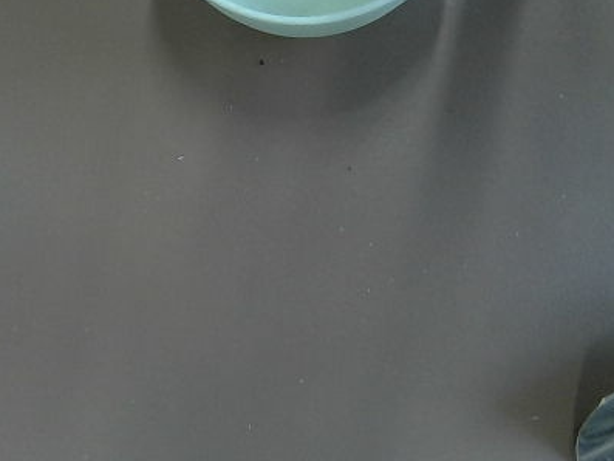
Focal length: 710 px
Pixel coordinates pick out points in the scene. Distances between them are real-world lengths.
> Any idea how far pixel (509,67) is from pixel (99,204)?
approx. 19.8cm
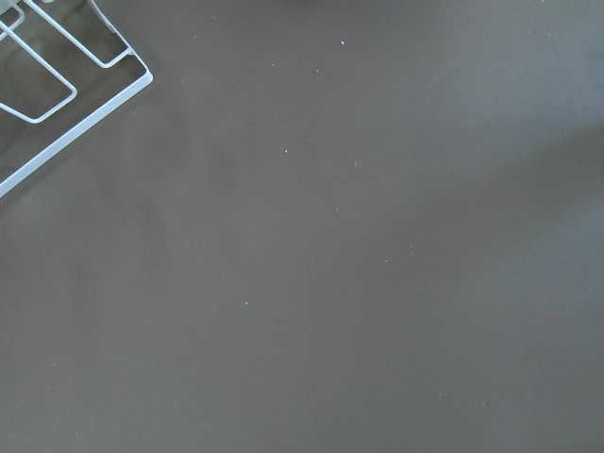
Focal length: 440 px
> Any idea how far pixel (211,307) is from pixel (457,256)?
approx. 21.0cm
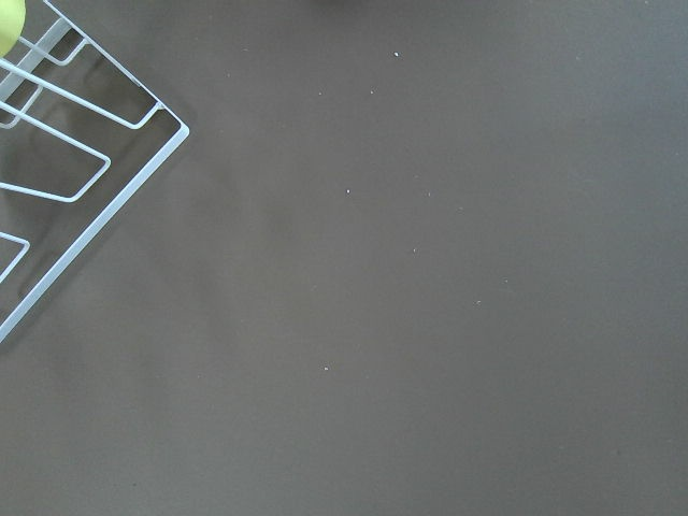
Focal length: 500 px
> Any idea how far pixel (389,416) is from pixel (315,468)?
approx. 6.5cm
